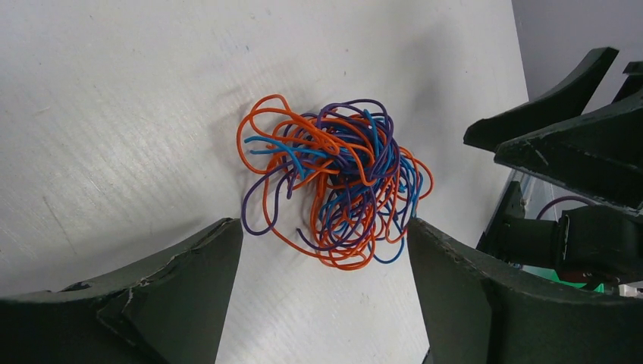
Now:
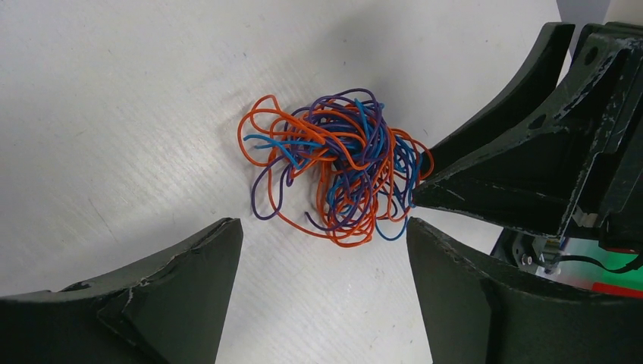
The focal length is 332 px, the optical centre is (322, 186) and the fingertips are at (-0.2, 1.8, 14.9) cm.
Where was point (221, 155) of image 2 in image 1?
[213, 158]
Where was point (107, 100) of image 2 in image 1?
[82, 76]
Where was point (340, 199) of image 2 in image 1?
[335, 216]
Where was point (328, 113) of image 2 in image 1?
[334, 122]
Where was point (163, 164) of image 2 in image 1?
[144, 161]
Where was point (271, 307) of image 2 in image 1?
[253, 336]
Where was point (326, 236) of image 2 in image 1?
[318, 256]
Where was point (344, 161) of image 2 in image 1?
[348, 174]
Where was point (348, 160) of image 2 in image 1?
[357, 173]
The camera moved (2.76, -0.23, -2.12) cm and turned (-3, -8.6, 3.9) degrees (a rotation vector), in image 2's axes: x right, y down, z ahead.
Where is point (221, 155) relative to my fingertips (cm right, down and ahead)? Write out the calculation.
In image 1: (213, 158)
Lens distortion: small
Corrected for the turn = (213, 158) rotated by (3, 8.6, -3.9) degrees = (263, 147)
Parallax in x = 263 - 221 = 42 px
Pixels from centre = 263 - 322 = -59 px
Depth = (focal length * move right - pixels from centre * move ahead) / parallax = (332 * 2.76 - (-59) * (-2.12)) / 42 = (916.32 - 125.08) / 42 = 791.24 / 42 = 18.8 cm
Right of the camera = (x - centre x) * depth / focal length = (221 - 322) * 18.8 / 332 = -5.7 cm
Down from the camera = (y - centre y) * depth / focal length = (155 - 186) * 18.8 / 332 = -1.8 cm
Offset = (right, down, depth) - fingertips = (-5.7, -1.8, 18.8) - (-0.2, 1.8, 14.9) = (-5.5, -3.6, 3.9) cm
If I closed now, would that point be between the fingertips? no
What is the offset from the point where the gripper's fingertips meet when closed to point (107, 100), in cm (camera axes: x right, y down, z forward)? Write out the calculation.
In image 1: (82, 76)
Lens distortion: small
Corrected for the turn = (82, 76) rotated by (3, 8.6, -3.9) degrees = (141, 81)
Parallax in x = 141 - 107 = 34 px
Pixels from centre = 141 - 322 = -181 px
Depth = (focal length * move right - pixels from centre * move ahead) / parallax = (332 * 2.76 - (-181) * (-2.12)) / 34 = (916.32 - 383.72) / 34 = 532.6 / 34 = 15.7 cm
Right of the camera: about -10.4 cm
Down from the camera: about -4.1 cm
Offset = (right, down, depth) - fingertips = (-10.4, -4.1, 15.7) - (-0.2, 1.8, 14.9) = (-10.2, -5.9, 0.8) cm
If I closed now, would that point be between the fingertips? no
